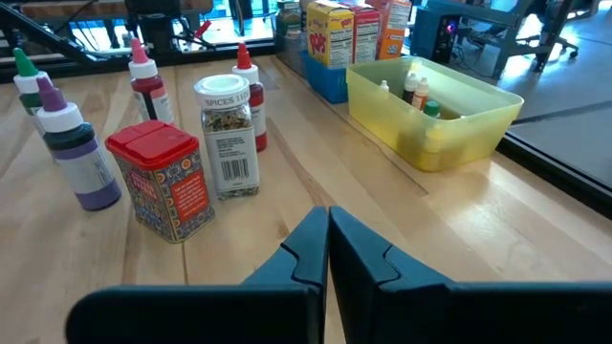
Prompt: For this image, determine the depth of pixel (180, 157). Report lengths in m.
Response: 0.226 m

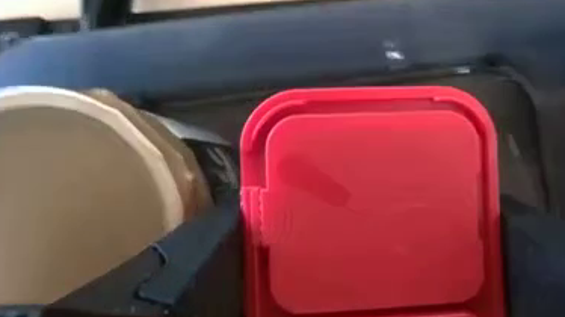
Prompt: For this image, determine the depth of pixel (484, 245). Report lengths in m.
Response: 0.086 m

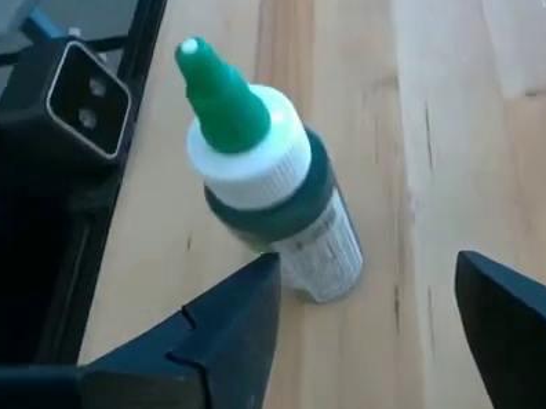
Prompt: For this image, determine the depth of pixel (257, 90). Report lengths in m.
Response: 0.105 m

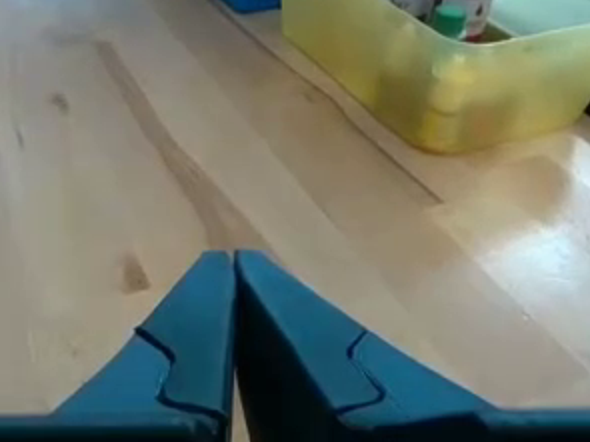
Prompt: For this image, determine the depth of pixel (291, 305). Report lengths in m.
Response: 0.086 m

